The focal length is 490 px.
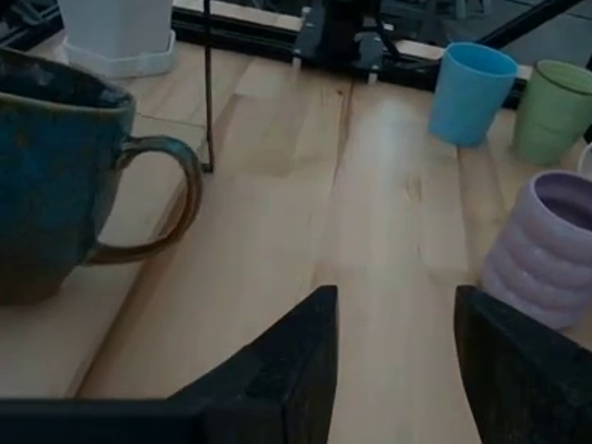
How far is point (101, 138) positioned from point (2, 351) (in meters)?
0.136

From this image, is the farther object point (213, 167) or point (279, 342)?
point (213, 167)

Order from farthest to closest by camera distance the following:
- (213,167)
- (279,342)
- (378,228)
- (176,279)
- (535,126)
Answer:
1. (535,126)
2. (213,167)
3. (378,228)
4. (176,279)
5. (279,342)

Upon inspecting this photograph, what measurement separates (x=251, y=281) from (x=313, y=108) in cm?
29.5

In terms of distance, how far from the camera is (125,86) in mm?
591

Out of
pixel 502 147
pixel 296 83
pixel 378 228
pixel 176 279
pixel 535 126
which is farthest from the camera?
pixel 296 83

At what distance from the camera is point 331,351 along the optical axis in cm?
9.1

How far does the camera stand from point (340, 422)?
0.999 ft

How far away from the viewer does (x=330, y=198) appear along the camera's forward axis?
475 millimetres

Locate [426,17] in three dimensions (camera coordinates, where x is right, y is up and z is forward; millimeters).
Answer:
(795, 1246, 2880)

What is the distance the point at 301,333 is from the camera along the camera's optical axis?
8.0 cm

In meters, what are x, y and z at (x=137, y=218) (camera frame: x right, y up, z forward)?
(-0.111, 0.003, 0.361)

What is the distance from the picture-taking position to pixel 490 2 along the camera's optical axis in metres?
3.309

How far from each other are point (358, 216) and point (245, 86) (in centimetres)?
26.8

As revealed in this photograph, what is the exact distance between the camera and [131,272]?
32.9 centimetres

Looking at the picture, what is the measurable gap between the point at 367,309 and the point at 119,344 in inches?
6.95

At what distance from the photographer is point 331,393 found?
0.091 meters

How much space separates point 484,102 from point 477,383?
517 millimetres

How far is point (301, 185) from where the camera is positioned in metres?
0.487

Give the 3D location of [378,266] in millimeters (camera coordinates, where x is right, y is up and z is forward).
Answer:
(72, -38, 413)

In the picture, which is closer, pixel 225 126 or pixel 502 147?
pixel 225 126

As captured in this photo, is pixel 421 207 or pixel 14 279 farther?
pixel 421 207

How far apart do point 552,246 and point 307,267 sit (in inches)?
7.46
